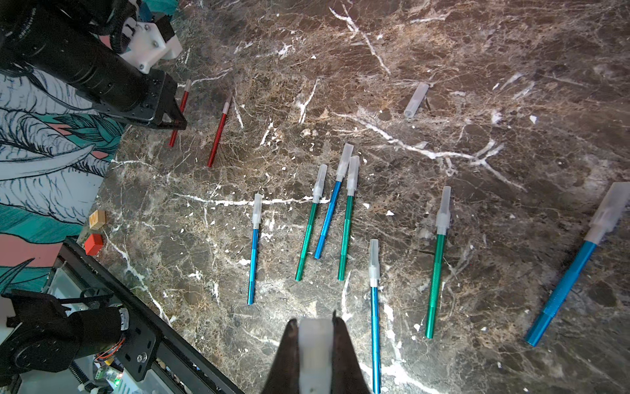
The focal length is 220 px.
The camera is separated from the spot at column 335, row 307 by 26 cm.
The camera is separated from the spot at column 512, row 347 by 19 cm.
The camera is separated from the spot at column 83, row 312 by 34 cm.
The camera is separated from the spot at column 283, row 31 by 39 cm.
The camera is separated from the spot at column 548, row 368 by 18 cm.
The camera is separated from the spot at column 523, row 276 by 20 cm.
